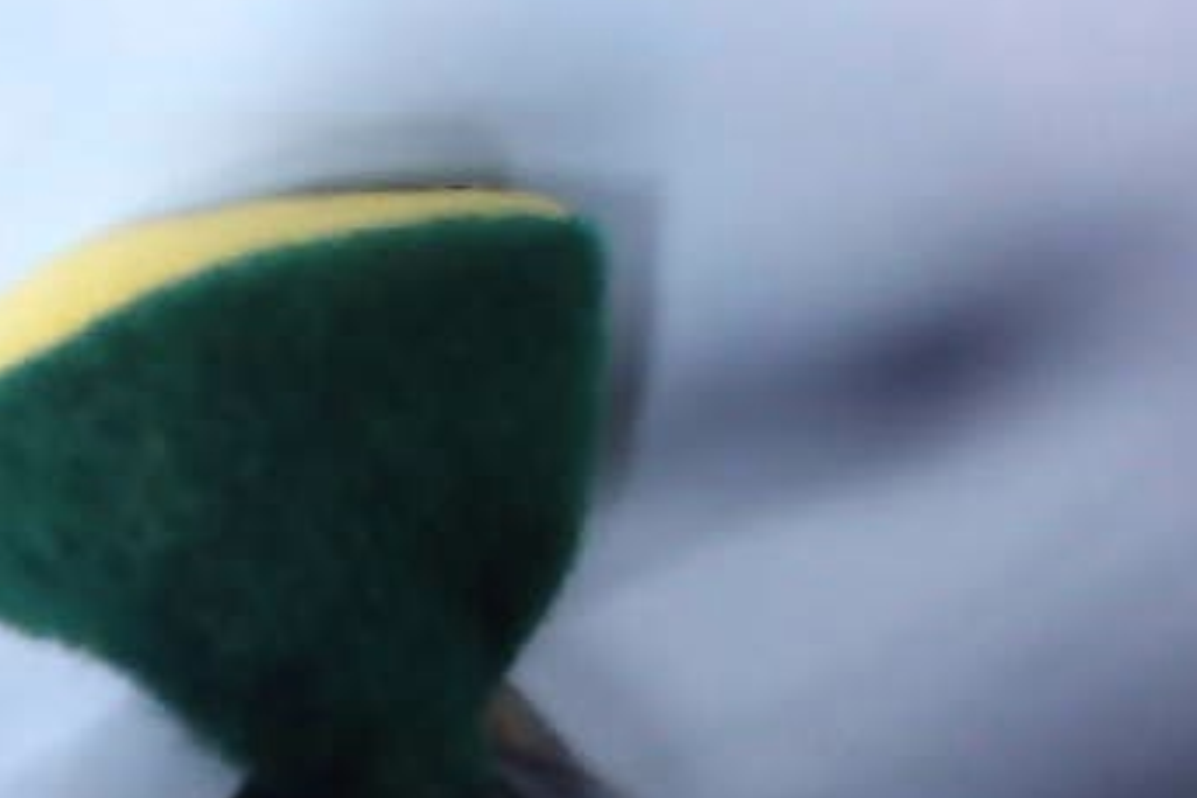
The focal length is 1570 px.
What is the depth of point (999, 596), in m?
0.161
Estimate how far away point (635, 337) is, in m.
0.146
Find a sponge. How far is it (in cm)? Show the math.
Position in the image: (260, 453)
Edge pixels: (141, 685), (377, 192)
Apparent span = √((377 − 141)² + (685 − 192)²) = 547 px
True span ≈ 4.2 cm
Depth = focal length × true span / apparent span = 1570 × 4.2 / 547 = 12.1 cm
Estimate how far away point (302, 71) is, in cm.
13.5
